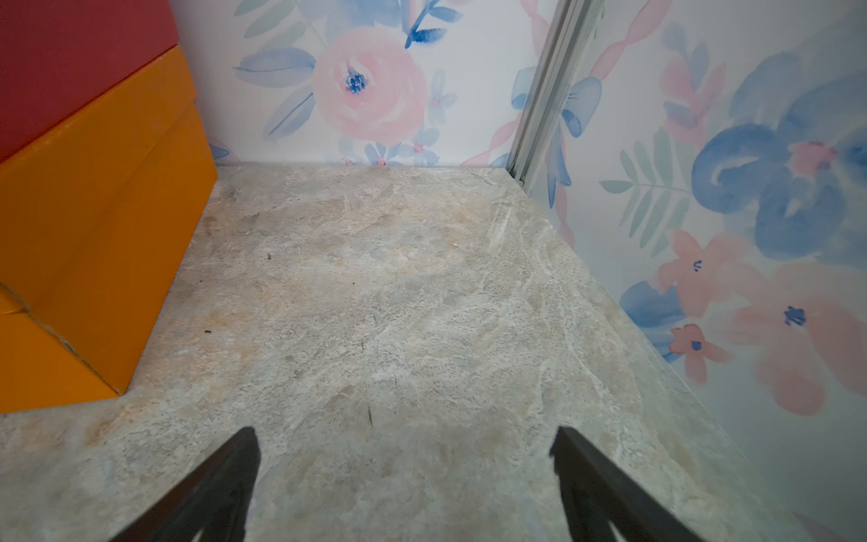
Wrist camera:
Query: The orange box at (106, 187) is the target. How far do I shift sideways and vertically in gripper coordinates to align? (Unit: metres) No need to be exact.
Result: left 0.18 metres / up 0.05 metres
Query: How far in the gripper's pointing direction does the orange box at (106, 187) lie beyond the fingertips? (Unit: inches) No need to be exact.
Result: 4 inches
